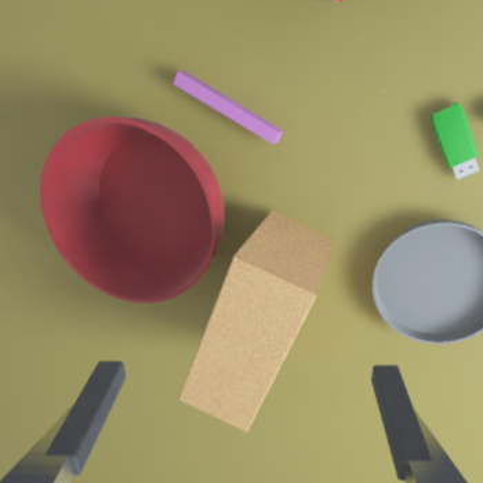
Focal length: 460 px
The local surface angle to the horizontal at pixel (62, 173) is 82°.
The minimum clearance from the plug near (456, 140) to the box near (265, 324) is 89 millimeters.
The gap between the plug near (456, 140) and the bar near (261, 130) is 95 millimeters.
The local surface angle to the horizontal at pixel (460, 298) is 0°.
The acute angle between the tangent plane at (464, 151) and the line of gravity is 89°.
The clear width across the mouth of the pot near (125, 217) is 121 millimeters.
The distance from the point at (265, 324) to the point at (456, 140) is 165 millimeters.
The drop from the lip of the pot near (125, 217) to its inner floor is 47 millimeters.
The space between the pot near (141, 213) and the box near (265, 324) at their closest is 20 millimeters.
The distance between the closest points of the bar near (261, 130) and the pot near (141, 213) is 26 millimeters.
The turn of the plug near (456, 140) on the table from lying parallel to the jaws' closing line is 62°.
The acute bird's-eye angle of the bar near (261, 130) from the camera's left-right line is 27°.
